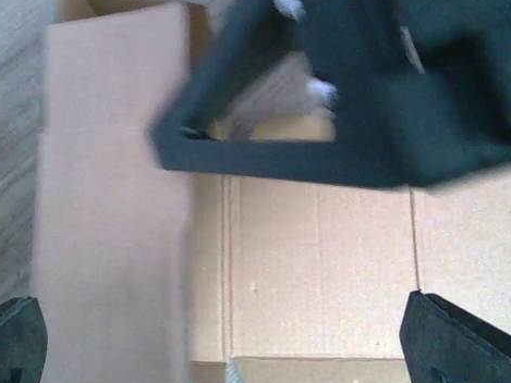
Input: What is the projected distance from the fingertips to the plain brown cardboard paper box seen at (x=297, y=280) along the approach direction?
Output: About 115 millimeters
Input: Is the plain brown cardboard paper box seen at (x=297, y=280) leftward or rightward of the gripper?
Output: Right
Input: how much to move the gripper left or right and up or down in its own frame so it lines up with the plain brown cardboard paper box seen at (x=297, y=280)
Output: 42 millimeters to the right, 85 millimeters down
